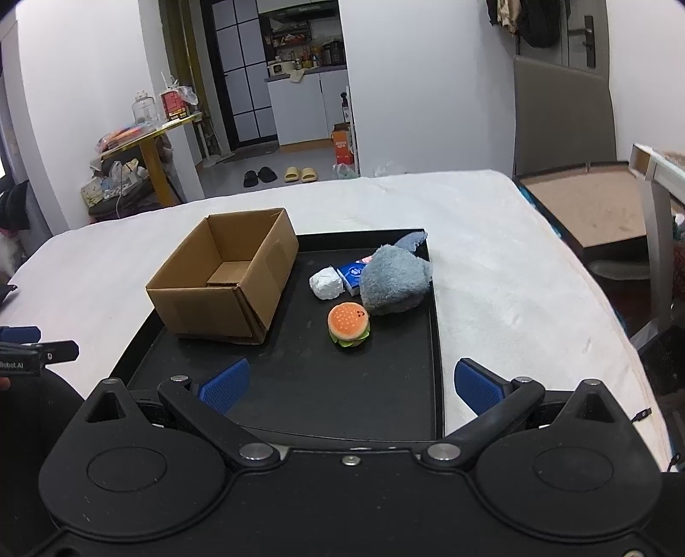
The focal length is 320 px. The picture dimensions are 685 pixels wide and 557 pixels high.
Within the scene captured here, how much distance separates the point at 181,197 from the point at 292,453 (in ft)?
7.125

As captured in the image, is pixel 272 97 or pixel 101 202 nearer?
pixel 101 202

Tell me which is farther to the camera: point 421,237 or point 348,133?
point 348,133

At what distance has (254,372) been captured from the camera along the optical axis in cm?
36.8

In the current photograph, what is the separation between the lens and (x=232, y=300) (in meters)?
0.344

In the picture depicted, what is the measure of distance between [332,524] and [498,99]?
1903 mm

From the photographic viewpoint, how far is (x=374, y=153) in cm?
167.7

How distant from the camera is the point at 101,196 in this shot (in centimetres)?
139.5

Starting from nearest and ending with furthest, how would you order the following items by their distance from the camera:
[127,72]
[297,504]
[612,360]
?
[297,504] < [612,360] < [127,72]

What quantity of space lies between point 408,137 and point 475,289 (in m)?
1.438

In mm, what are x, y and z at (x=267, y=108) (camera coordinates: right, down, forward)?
(-909, -1890, 3012)

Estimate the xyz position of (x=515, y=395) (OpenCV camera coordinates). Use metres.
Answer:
(0.046, 0.031, 0.076)

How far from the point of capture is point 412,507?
0.137ft

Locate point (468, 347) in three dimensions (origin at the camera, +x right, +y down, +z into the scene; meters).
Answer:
(0.139, 0.077, 0.354)

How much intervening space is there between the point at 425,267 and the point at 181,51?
374.1 centimetres

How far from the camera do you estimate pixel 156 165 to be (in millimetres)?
1200

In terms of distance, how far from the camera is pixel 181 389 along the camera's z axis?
7.8cm

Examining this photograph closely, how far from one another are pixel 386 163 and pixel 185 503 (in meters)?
1.834

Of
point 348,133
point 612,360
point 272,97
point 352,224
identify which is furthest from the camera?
point 272,97

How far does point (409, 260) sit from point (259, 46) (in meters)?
3.397

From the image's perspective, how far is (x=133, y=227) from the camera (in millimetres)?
845

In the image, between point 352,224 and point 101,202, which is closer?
point 352,224

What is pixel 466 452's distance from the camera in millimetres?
55
